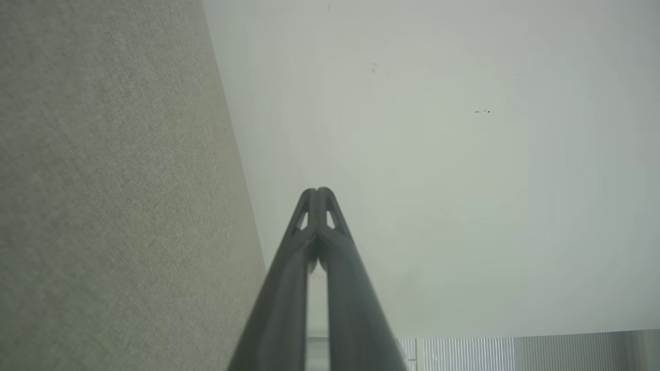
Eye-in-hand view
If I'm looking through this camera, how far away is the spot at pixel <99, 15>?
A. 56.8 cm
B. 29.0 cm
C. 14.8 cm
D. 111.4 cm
C. 14.8 cm
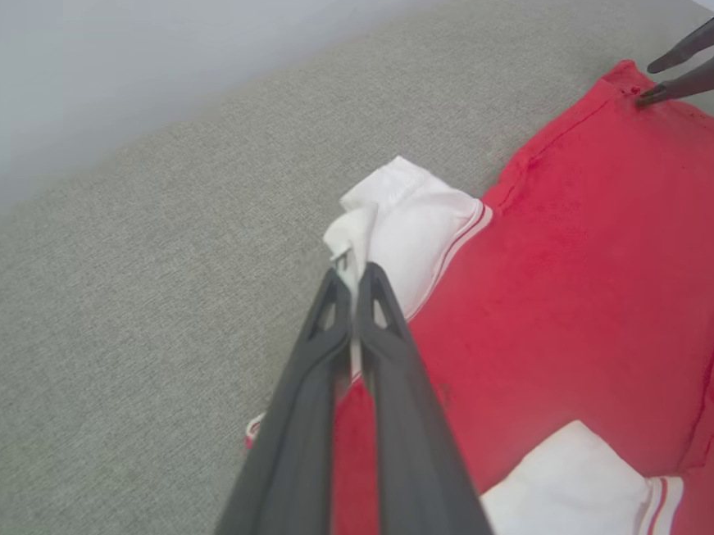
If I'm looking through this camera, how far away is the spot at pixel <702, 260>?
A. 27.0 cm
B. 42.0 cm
A. 27.0 cm
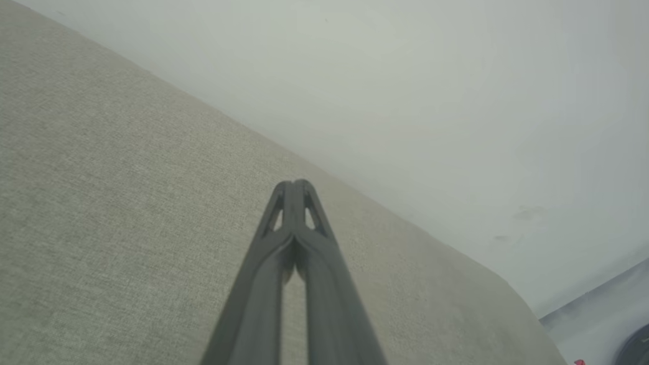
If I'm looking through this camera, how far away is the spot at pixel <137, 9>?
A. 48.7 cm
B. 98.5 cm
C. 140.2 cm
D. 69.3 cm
A. 48.7 cm
